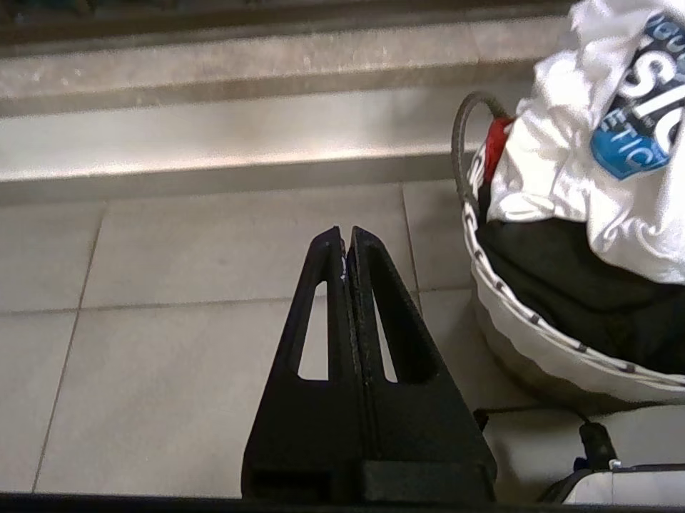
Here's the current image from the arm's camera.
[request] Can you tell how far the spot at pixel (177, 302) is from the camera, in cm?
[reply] 79.4 cm.
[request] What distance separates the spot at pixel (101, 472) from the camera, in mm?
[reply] About 650 mm.
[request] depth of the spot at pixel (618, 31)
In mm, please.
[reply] 459 mm or so.
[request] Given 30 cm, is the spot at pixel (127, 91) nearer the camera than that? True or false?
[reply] false
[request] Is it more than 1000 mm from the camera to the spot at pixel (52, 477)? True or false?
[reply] false
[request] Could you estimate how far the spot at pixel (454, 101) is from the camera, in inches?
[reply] 30.2 in.
